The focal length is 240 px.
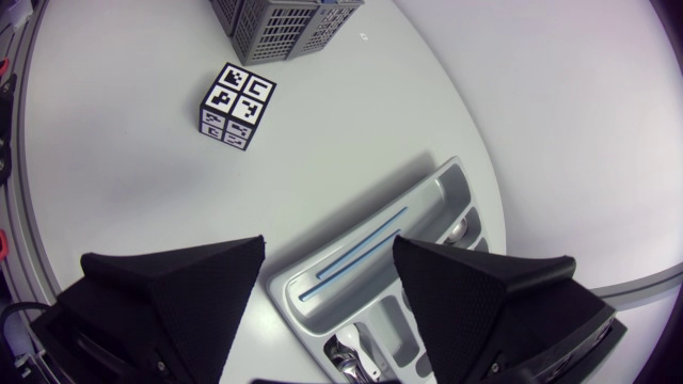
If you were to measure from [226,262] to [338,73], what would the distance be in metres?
0.36

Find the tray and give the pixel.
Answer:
(440,178)

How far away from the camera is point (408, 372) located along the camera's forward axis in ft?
0.82

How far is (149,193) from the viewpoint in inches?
7.83

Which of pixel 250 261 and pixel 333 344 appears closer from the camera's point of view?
pixel 250 261

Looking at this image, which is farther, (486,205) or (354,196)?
(486,205)

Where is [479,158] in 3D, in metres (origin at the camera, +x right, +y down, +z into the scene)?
(0.387, -0.056, 0.550)

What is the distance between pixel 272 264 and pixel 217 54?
0.901ft

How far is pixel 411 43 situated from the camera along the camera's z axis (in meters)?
0.52

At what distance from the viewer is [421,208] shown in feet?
1.25

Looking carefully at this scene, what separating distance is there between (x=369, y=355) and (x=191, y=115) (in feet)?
1.23

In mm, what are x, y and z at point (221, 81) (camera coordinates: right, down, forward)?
(-107, -95, 205)

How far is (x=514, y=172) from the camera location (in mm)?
564

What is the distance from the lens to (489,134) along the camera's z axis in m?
0.59

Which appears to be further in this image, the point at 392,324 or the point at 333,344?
the point at 392,324

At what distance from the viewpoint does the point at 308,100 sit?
0.32 metres

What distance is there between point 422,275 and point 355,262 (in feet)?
0.74

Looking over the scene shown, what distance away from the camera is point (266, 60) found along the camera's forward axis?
0.959ft
